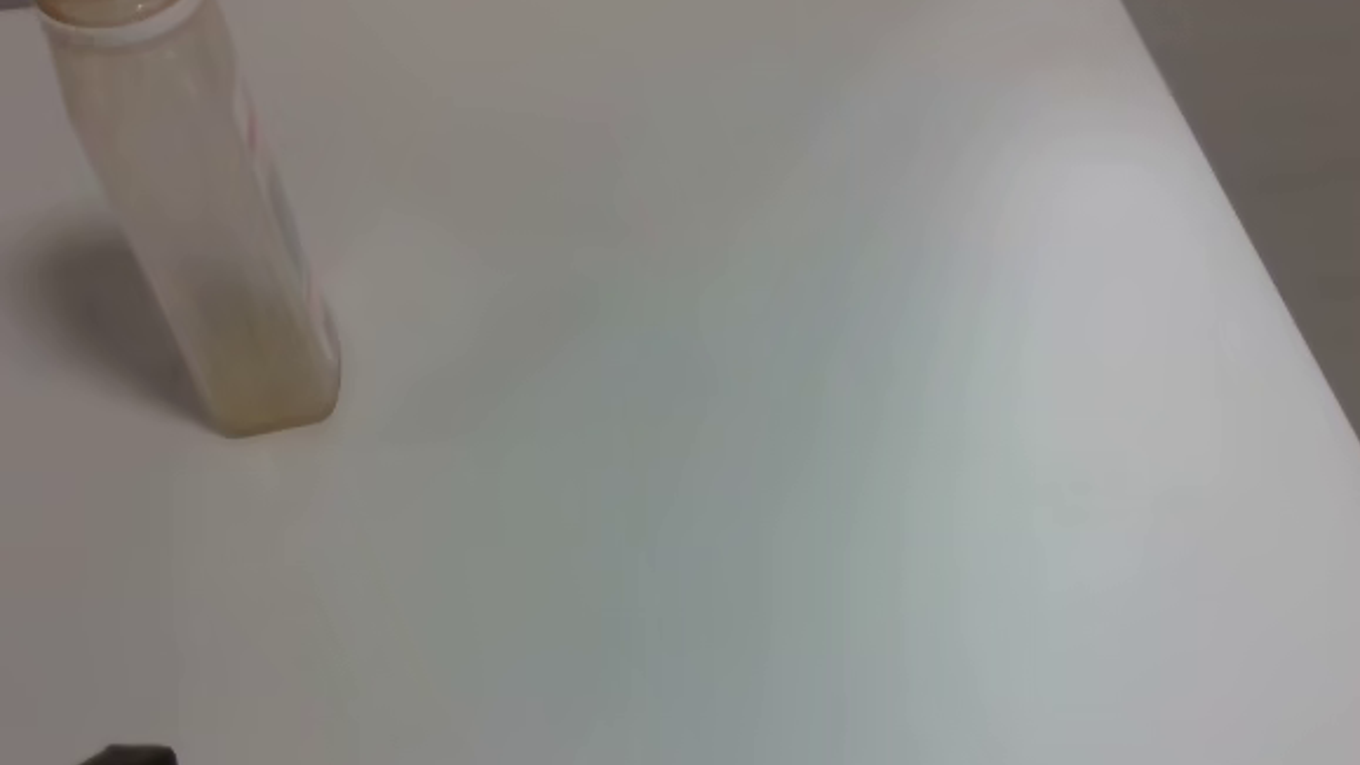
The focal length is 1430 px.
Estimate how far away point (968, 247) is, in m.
0.530
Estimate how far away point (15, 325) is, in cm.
49.2
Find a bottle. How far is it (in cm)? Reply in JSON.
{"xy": [144, 52], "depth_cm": 35.8}
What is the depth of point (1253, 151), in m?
0.986
